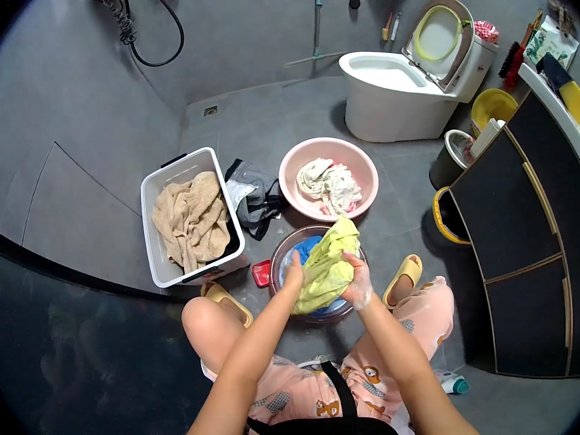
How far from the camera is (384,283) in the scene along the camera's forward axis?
82.3 cm

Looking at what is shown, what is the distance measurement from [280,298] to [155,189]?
26.24 inches

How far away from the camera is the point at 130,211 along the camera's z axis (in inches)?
24.99

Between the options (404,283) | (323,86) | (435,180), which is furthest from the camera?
(323,86)

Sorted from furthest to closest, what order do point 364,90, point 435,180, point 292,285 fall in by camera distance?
point 435,180 > point 364,90 > point 292,285

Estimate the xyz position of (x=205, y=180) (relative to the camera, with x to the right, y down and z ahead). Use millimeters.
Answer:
(-308, -135, 762)

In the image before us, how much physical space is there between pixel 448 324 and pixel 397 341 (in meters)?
0.126

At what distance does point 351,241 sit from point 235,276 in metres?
0.556

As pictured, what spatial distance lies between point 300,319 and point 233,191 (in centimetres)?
56.7

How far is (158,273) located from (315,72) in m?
1.505

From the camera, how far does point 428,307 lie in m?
0.360

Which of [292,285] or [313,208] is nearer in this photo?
[292,285]

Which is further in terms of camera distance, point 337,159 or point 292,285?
point 337,159

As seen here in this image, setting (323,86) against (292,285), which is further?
(323,86)

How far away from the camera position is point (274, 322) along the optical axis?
1.270ft

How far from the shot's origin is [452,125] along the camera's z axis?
97.8 centimetres

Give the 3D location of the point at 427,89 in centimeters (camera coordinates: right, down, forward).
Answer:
(63.6, -59.6, 76.5)

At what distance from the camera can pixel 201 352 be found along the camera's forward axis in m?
0.349

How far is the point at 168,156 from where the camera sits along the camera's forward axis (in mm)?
1015

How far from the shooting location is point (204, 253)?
0.716 meters

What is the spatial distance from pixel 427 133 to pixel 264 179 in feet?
3.164

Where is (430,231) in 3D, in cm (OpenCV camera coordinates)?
(64.6, 6.4, 87.8)

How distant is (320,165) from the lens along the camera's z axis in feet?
3.126
